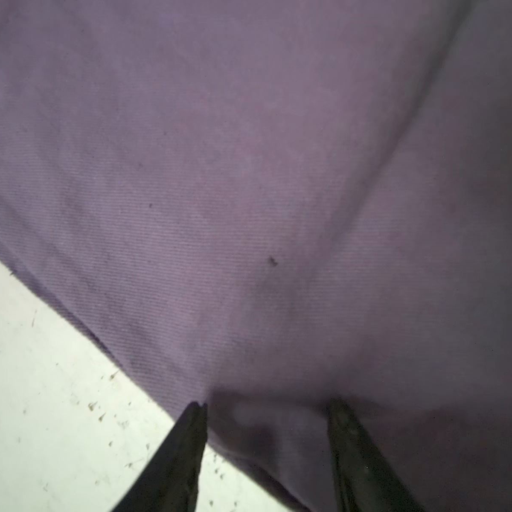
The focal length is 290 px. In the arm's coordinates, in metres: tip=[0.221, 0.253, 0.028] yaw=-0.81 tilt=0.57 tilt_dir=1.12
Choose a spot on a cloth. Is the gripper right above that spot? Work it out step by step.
Cloth: pixel (258, 155)
Where the gripper would land: (272, 407)
Error right in the picture ≈ -0.006 m
Error up in the picture ≈ 0.085 m
Picture right, in the arm's axes = (cos(yaw), sin(yaw)) = (cos(-0.81), sin(-0.81)) = (0.689, -0.724)
Picture up, in the arm's axes = (-sin(yaw), cos(yaw)) = (0.724, 0.689)
Move = error right · picture right + error up · picture up = -0.006 · (0.689, -0.724) + 0.085 · (0.724, 0.689) = (0.057, 0.063) m
Goal = tip + move = (0.221, 0.253) + (0.057, 0.063) = (0.278, 0.316) m
Distance to move = √(0.057² + 0.063²) = 0.085 m
Lined up (within 0.02 m)? 0.085 ≥ 0.02, so no
